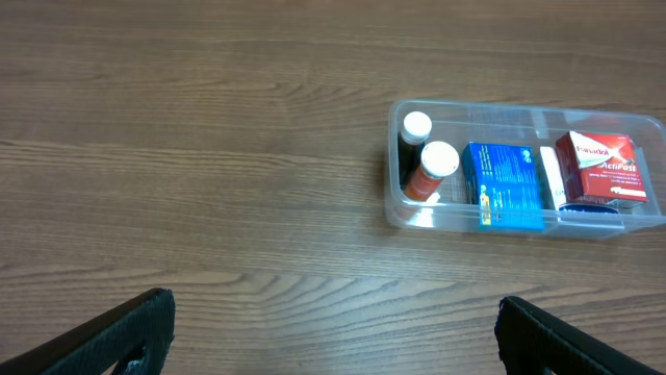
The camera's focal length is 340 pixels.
If someone wrote a minus sign in front of their answer for the length of the white cap located at <417, 124> minus the length of the blue box located at <497, 165>, did they err?

no

Would the blue box located at <497, 165> fit inside a box that only just holds the white cap located at <417, 124>?

no

